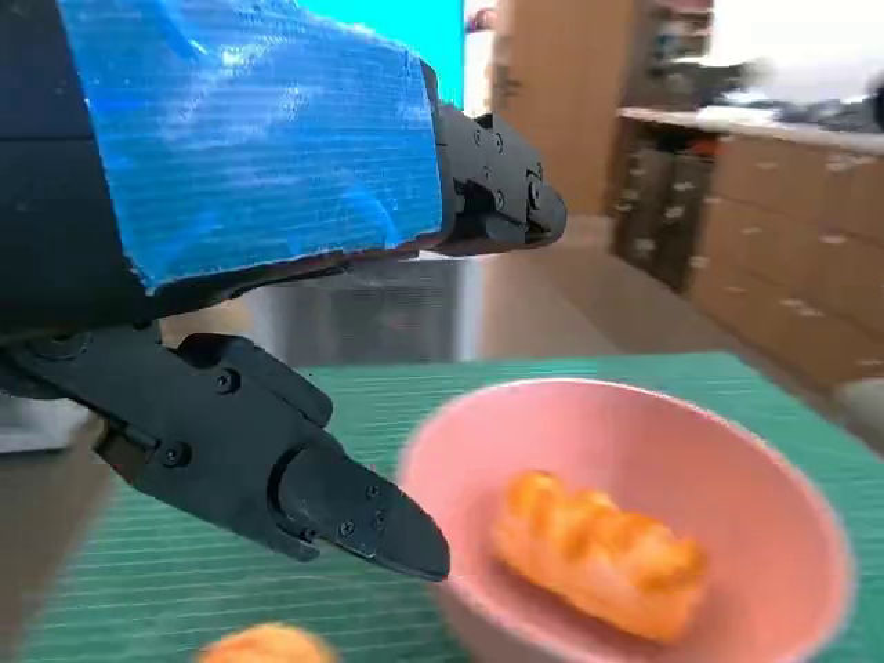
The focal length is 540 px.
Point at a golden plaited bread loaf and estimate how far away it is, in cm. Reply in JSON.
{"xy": [618, 565], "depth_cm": 25.5}
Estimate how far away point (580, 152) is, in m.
3.341
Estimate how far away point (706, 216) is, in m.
2.478
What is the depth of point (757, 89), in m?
2.548
